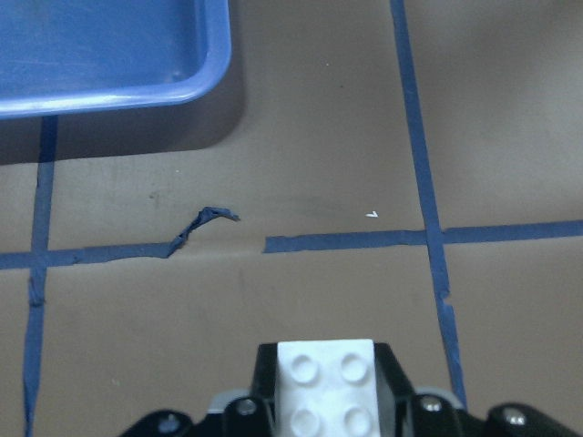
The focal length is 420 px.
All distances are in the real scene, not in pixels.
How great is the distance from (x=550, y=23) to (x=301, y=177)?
8.48 inches

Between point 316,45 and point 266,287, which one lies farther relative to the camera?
point 316,45

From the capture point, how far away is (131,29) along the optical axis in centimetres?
29.5

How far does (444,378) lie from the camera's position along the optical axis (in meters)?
0.24

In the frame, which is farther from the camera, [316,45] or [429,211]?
[316,45]

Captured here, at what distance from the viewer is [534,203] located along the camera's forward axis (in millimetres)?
268

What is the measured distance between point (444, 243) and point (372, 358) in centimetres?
14.1

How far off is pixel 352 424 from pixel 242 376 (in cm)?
11.8

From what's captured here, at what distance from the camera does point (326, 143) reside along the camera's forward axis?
0.903 feet

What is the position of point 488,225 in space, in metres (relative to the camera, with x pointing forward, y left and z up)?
(0.264, -0.121, -0.004)

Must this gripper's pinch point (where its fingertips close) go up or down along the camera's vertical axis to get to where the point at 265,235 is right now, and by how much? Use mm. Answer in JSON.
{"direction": "up", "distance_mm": 47}

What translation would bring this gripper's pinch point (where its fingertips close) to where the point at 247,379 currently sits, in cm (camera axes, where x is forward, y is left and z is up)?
(7.8, 3.8, -3.3)

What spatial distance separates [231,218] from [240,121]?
0.216 feet

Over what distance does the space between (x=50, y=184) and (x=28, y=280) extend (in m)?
0.06

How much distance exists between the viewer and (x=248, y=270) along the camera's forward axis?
253 mm

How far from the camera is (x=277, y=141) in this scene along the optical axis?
27.5cm

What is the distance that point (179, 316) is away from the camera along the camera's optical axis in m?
0.25

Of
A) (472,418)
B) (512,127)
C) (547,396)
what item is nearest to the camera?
(472,418)

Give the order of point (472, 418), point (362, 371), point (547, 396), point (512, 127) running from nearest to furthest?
point (472, 418), point (362, 371), point (547, 396), point (512, 127)

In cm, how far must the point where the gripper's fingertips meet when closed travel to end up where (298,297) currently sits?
9.1

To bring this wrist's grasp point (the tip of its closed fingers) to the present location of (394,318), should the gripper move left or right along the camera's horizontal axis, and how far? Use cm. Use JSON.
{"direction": "right", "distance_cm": 4.8}

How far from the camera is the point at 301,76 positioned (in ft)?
0.95

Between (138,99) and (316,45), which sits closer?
(138,99)

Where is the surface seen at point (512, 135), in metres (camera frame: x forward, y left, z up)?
(0.279, -0.145, 0.055)

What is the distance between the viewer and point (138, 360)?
23.9cm

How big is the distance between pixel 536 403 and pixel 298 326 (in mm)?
141

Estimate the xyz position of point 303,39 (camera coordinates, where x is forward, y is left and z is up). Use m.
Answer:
(0.297, -0.007, 0.126)
